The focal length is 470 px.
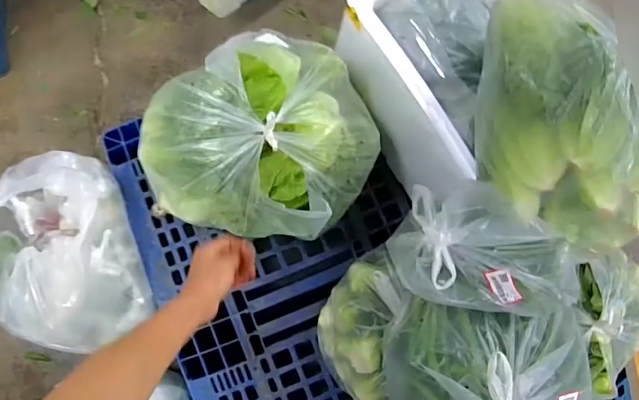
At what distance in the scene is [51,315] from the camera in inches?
33.03

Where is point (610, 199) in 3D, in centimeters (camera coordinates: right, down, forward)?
(44.9, -0.4, 60.3)

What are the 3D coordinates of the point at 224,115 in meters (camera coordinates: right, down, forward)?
(-0.158, -0.144, 0.768)

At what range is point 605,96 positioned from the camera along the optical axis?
54.1cm

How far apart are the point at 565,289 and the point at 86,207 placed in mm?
888

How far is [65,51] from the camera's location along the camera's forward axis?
1.239 metres

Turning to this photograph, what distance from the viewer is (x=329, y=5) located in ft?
4.579

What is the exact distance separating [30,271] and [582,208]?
104.1 centimetres

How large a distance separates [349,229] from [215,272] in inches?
21.79

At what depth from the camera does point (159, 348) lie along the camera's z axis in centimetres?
43.9

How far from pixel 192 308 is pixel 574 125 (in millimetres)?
553

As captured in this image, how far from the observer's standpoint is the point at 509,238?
0.666 metres

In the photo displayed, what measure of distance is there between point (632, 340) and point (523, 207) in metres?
0.555

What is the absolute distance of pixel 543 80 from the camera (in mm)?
581

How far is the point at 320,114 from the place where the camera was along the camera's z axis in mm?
809

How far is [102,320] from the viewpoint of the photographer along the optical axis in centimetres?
95.0

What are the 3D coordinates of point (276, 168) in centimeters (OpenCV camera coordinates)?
(-7.2, -5.3, 78.7)
